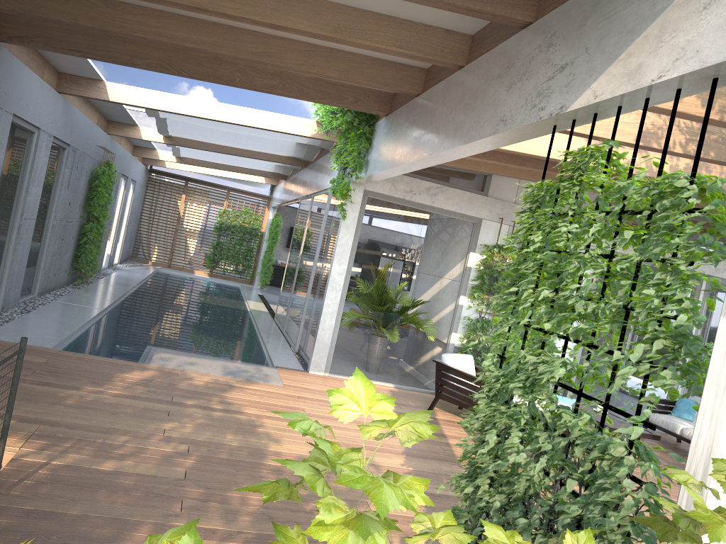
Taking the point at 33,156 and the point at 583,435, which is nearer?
the point at 583,435

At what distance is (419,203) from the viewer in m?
8.91

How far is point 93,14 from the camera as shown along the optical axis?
5471mm

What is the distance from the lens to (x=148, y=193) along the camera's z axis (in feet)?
70.2

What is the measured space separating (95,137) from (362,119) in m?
6.23

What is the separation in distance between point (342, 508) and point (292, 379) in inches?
279

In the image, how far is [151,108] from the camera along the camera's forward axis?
9.23 meters

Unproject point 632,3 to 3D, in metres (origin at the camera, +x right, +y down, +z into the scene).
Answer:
(1.26, -1.26, 2.95)

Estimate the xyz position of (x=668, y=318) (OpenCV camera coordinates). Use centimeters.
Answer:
(119, 18, 245)

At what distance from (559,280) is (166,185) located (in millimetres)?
20114

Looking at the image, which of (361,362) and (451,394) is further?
(361,362)

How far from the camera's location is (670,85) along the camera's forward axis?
2.64 m

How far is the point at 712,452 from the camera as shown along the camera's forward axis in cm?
207

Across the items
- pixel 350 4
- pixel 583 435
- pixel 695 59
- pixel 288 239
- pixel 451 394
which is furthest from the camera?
pixel 288 239

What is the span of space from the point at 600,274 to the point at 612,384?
21.1 inches

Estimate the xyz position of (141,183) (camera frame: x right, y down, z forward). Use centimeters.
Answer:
(-686, -276, 1947)

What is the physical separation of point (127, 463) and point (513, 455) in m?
2.65

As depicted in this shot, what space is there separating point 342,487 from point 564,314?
2525 millimetres

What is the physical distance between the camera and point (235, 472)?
4.55 m

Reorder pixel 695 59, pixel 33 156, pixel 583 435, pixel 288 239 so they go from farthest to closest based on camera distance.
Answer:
1. pixel 288 239
2. pixel 33 156
3. pixel 583 435
4. pixel 695 59

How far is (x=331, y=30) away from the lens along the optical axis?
4.83m

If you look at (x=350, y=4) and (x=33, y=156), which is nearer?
(x=350, y=4)

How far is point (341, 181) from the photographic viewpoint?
8609mm
